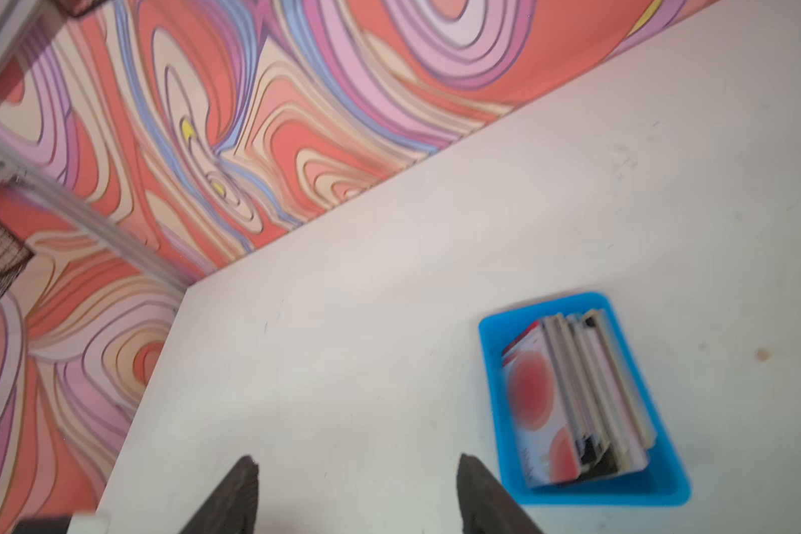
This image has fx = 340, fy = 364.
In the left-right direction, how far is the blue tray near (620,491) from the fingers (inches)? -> right: 6.2
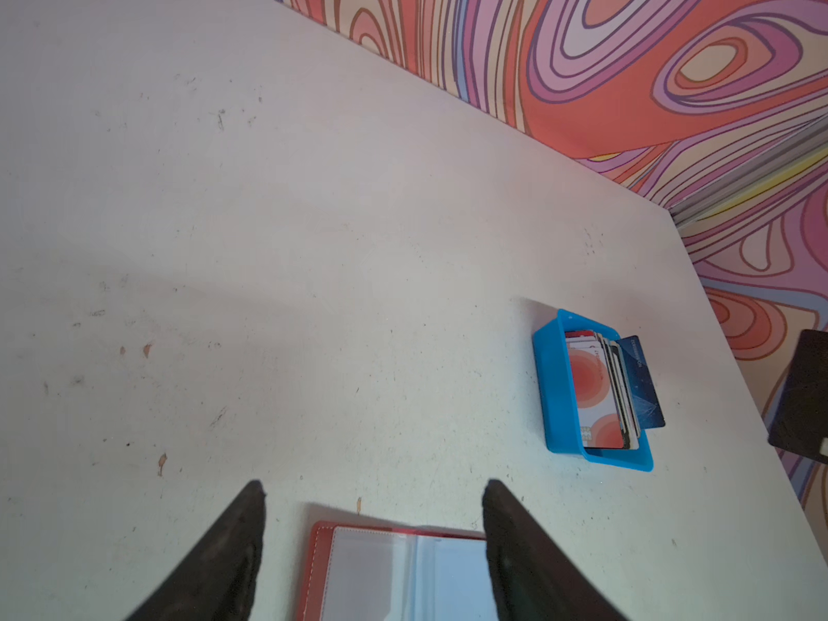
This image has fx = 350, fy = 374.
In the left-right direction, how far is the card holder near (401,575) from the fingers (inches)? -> right: 0.7
